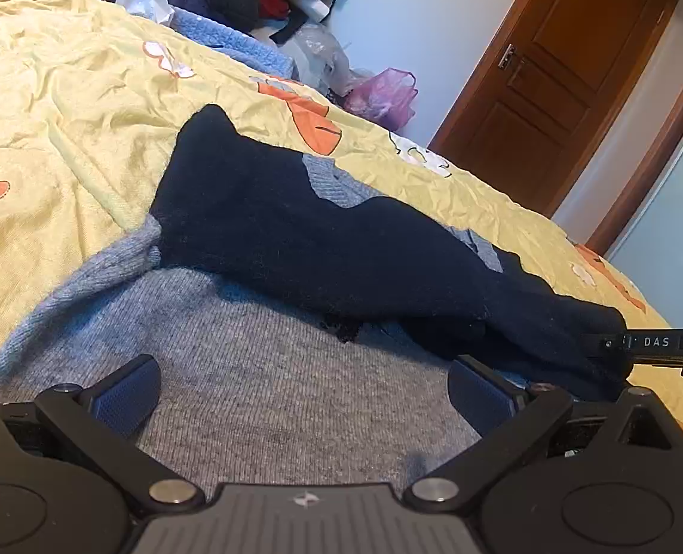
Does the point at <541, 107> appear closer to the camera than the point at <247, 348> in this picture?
No.
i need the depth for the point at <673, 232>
1.11 meters.
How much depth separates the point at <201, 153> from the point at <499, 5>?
1.68 meters.
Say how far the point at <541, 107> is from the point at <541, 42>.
0.36 meters.
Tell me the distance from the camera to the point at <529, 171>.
2.38 meters.
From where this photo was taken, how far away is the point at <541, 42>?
1.98 meters.
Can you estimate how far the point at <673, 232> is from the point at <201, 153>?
1.43 meters.
